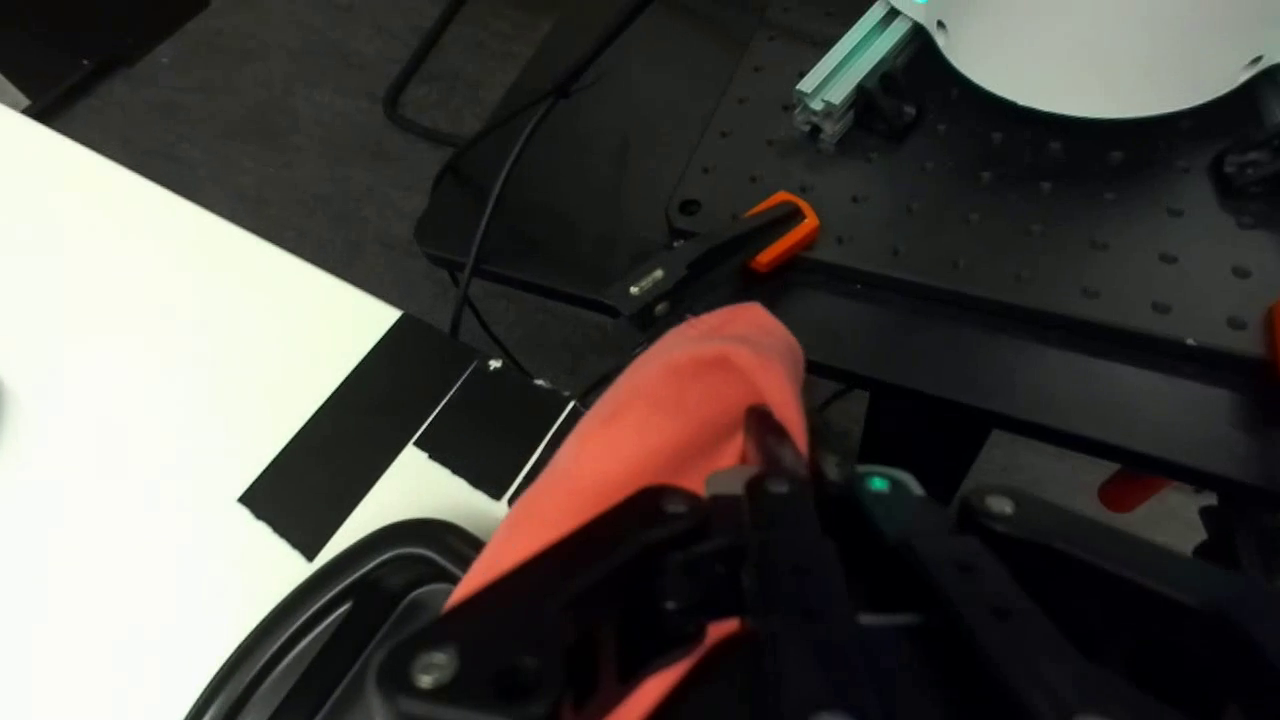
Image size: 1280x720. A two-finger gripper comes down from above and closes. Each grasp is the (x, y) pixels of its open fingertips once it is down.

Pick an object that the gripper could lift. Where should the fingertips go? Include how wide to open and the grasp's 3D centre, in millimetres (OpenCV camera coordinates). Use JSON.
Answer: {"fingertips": [[671, 242], [735, 314]], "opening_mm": 50, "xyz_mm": [26, -38, 325]}

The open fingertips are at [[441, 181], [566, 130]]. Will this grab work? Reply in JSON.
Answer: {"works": false, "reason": "finger_hits_object"}

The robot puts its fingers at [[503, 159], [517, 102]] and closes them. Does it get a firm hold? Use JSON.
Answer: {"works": true}

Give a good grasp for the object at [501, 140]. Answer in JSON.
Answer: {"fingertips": [[457, 133], [554, 180]]}

